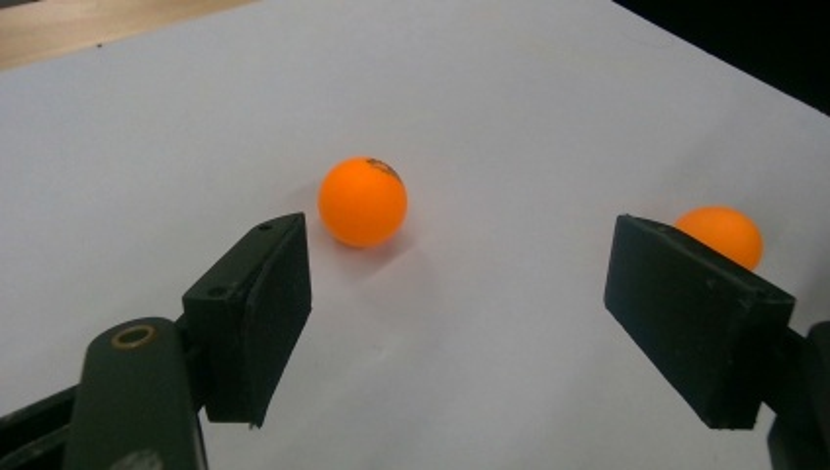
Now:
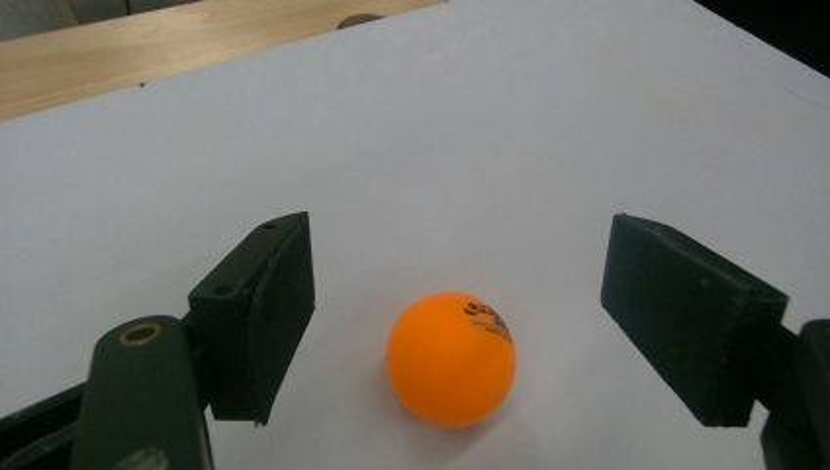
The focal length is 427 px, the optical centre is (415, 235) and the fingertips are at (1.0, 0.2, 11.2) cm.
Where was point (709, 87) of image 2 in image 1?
[565, 33]
